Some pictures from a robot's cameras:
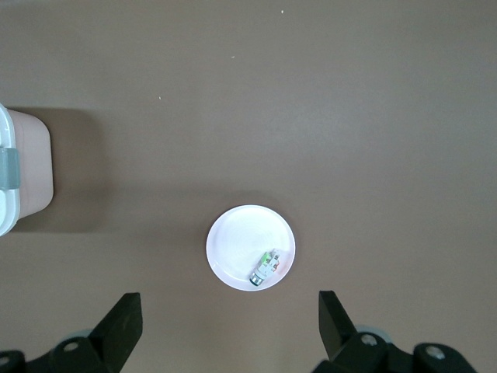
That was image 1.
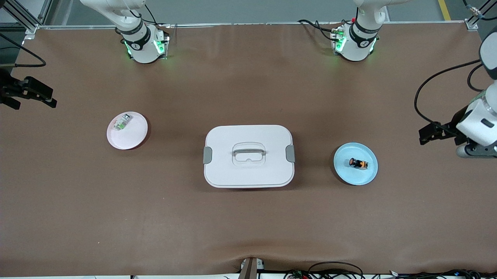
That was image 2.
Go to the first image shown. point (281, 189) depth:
62.0 centimetres
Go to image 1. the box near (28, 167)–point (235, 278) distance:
44.0 centimetres
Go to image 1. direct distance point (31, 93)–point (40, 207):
23.2 centimetres
